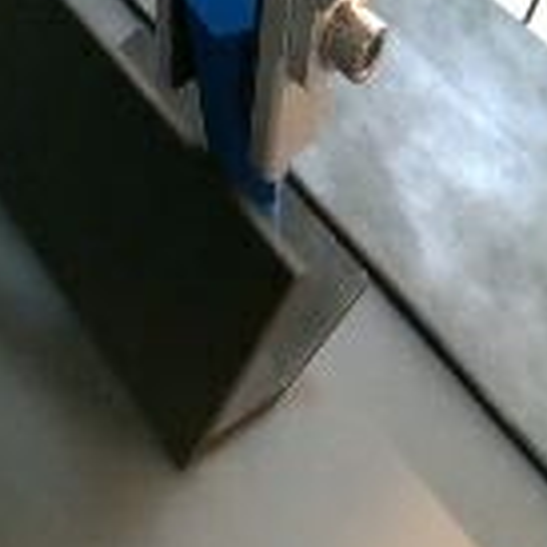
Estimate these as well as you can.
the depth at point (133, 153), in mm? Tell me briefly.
Roughly 154 mm.

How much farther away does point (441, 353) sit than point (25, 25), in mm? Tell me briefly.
By about 194 mm.

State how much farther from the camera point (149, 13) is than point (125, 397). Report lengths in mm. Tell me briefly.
267 mm.

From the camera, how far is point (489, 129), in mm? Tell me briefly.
Looks like 414 mm.

